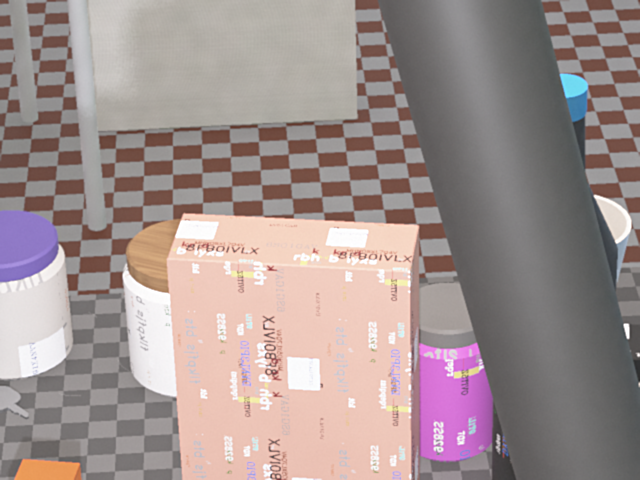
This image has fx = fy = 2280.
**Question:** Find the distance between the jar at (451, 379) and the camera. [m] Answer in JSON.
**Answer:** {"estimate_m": 1.50}

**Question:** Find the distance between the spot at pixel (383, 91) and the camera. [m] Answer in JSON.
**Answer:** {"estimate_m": 3.89}

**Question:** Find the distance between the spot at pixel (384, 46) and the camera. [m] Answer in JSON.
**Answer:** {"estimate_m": 4.04}

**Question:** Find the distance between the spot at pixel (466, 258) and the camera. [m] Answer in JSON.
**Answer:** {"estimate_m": 1.06}

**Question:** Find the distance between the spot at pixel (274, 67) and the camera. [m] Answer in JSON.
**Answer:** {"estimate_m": 3.75}

